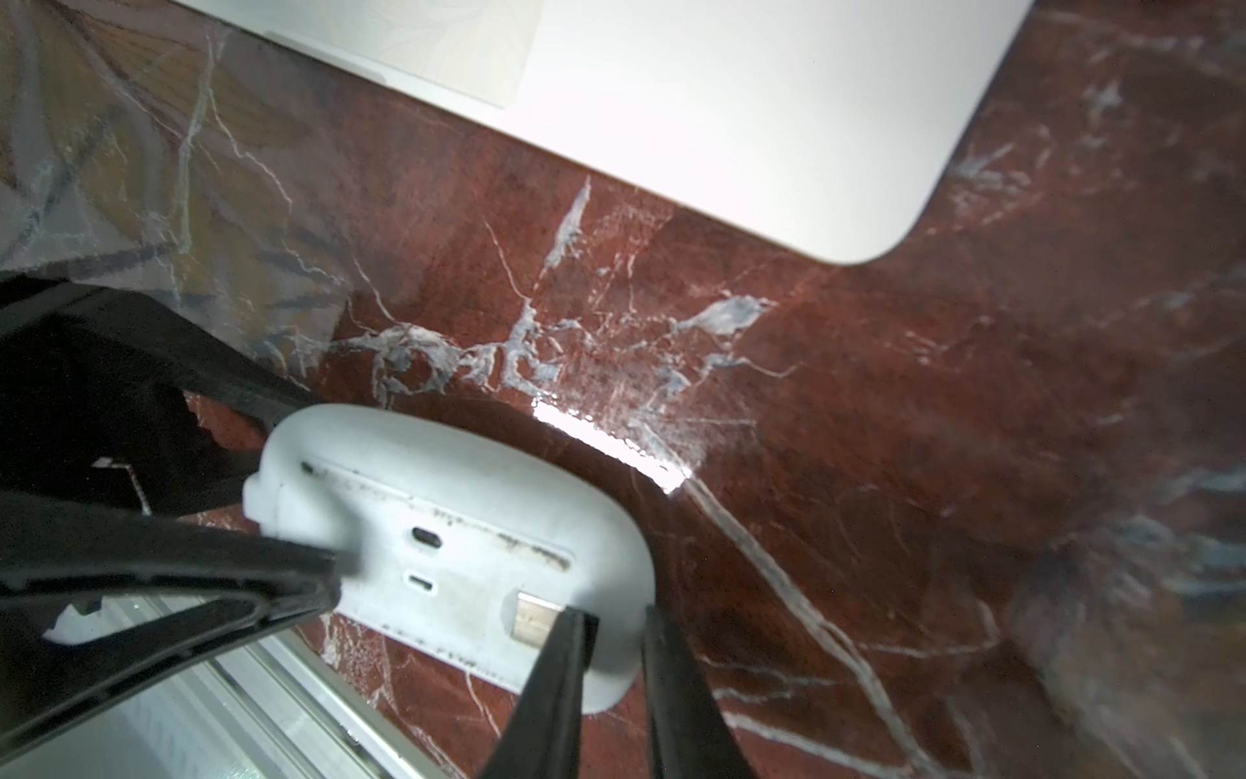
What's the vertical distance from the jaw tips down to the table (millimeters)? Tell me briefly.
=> The tool tip's height over the table is 19 mm.
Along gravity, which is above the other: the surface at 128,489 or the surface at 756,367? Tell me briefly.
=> The one that's higher is the surface at 128,489.
